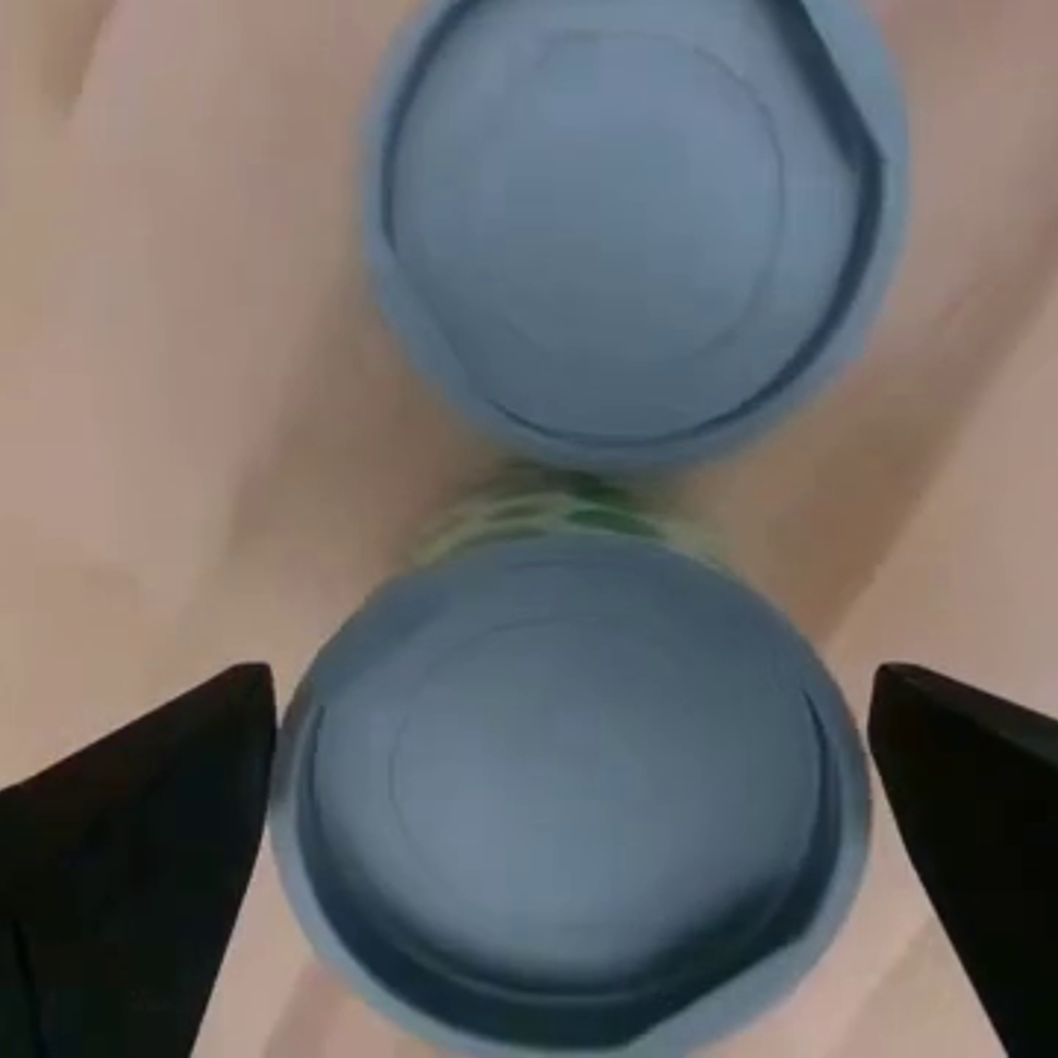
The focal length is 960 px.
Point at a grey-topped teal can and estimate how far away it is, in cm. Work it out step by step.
Position in the image: (639, 177)
Endpoints: (365, 236), (900, 236)
Apparent size = 900 - 365 = 535 px
Actual size ≈ 6.1 cm
Distance = focal length · actual size / apparent size = 960 · 6.1 / 535 = 10.9 cm
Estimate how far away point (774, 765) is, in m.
0.10
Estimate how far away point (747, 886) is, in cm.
10.2
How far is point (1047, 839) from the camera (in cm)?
7.9
